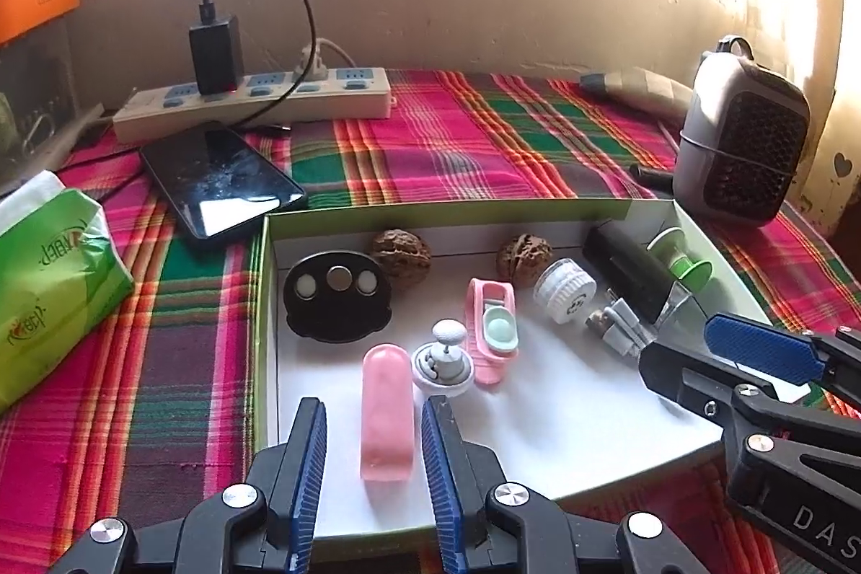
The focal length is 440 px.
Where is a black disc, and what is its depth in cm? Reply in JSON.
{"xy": [337, 298], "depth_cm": 19.0}
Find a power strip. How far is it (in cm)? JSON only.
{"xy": [258, 99], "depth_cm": 34.0}
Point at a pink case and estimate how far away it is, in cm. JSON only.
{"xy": [386, 384], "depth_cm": 15.1}
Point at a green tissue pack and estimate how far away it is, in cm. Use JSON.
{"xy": [13, 305], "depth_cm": 16.0}
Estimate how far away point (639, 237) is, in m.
0.24
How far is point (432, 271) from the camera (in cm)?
22.5
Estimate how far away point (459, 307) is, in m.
0.21
